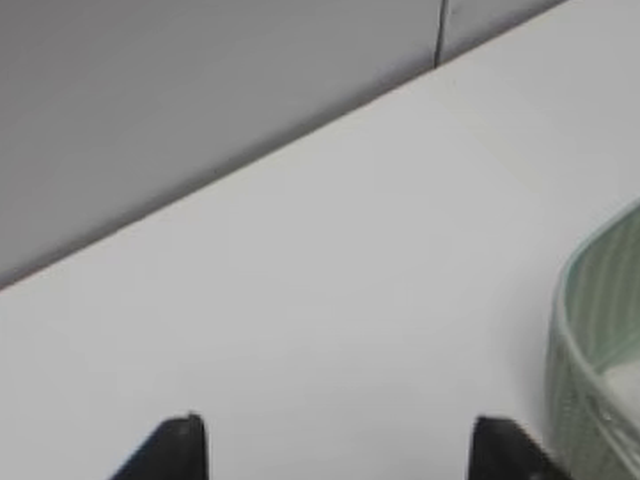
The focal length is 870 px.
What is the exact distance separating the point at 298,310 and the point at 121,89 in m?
0.112

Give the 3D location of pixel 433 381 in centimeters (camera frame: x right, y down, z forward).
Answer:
(4.4, 5.5, 33.8)

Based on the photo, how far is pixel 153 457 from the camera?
103 millimetres

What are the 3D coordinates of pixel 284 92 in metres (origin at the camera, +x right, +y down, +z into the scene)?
(-0.016, -0.066, 0.389)

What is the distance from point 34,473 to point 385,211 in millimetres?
178

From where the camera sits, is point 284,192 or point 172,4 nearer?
point 172,4

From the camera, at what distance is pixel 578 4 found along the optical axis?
457mm

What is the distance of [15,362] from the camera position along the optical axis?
348mm

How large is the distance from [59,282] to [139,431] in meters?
0.078

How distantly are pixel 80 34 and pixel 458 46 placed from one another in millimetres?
207

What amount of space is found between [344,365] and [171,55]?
0.138 metres

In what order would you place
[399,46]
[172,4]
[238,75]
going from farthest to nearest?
[399,46] > [238,75] > [172,4]

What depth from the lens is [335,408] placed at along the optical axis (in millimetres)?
333

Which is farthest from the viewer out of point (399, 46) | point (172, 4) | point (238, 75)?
point (399, 46)

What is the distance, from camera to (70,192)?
0.356m

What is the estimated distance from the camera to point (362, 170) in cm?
39.9

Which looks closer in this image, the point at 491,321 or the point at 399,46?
the point at 491,321

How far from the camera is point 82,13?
298mm

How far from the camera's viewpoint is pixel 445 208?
0.384m

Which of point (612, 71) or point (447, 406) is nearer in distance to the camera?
point (447, 406)

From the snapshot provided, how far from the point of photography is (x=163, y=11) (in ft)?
1.044

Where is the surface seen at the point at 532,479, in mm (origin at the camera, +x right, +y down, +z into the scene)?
(24, 27, 98)

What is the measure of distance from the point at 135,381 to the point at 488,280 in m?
0.149
